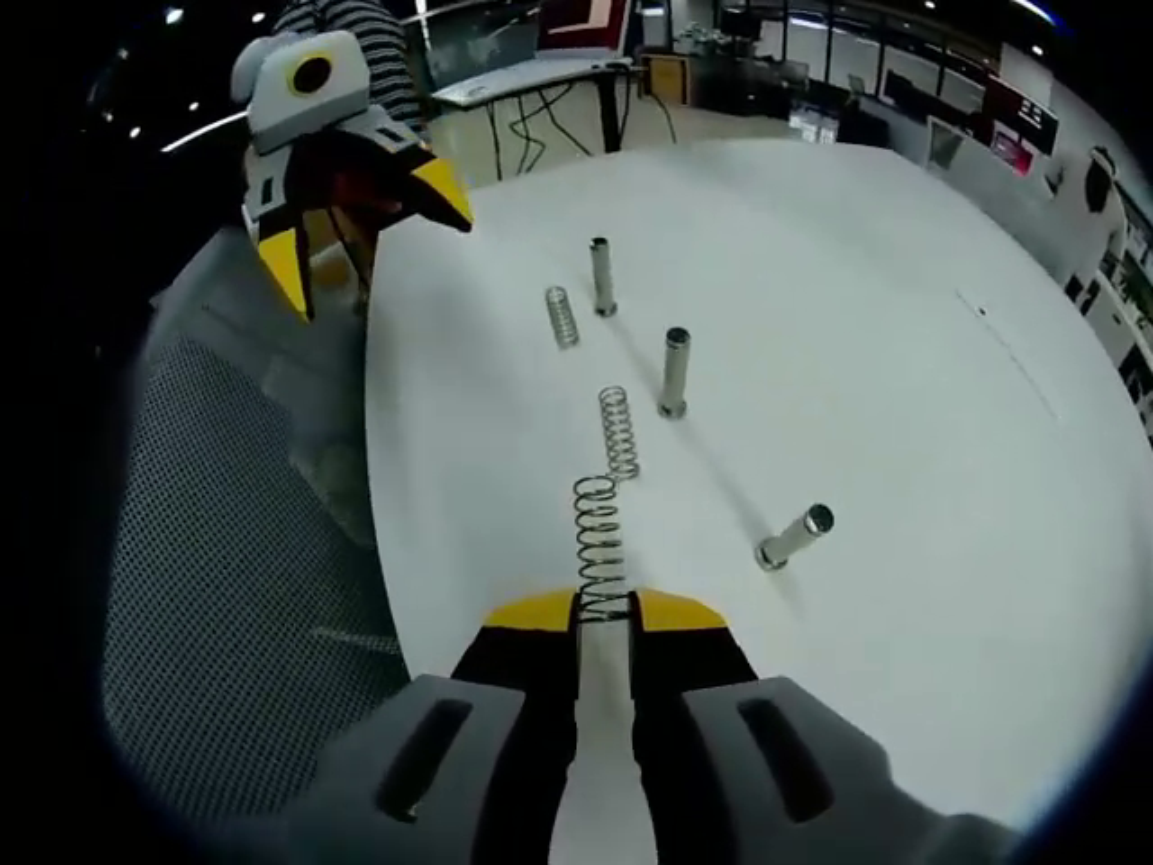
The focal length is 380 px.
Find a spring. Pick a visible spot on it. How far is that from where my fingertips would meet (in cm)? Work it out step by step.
Where the fingertips would meet: at (603, 601), depth ≈ 12.5 cm
Spring: at (606, 557), depth ≈ 17.5 cm
Forward = object depth − fingertip depth = 17.5 − 12.5 = 5.0 cm
Right of the fingertips ≈ 0.3 cm
Down from the fingertips ≈ 0.0 cm
Straight-line distance = √(forward² + right² + down²) = √(5.0² + 0.3² + 0.0²) = 5.0 cm
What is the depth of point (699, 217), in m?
0.337
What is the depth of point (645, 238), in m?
0.318
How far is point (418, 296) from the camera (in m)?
0.311
